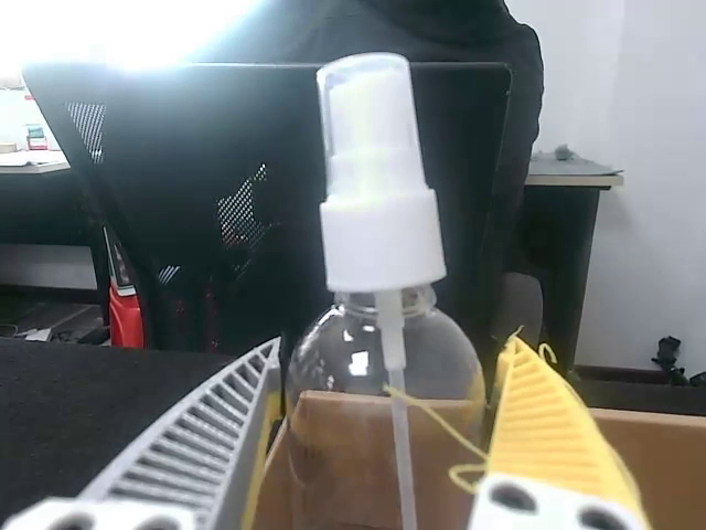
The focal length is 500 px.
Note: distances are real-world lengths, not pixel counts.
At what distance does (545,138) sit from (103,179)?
115.8 cm

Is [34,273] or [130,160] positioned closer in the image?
[130,160]

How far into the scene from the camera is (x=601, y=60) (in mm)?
1243

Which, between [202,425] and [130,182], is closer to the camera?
[202,425]

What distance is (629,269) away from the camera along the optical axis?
4.411 ft

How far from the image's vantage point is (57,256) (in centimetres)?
196.1

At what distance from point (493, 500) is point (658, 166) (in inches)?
56.54

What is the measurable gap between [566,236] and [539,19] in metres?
0.553

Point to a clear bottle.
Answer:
(381, 366)

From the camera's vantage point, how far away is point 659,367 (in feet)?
4.531

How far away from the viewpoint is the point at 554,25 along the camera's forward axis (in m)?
1.255

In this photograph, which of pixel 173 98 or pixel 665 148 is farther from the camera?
pixel 665 148

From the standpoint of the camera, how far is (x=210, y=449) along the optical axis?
0.088 metres

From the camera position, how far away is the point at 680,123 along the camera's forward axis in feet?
3.986

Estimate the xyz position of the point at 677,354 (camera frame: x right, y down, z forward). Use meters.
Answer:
(0.913, 0.263, 1.362)

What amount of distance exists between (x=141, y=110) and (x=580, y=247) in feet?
3.398

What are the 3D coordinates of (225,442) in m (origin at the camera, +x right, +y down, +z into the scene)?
(-0.021, 0.033, 0.091)

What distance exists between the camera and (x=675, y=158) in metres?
1.237
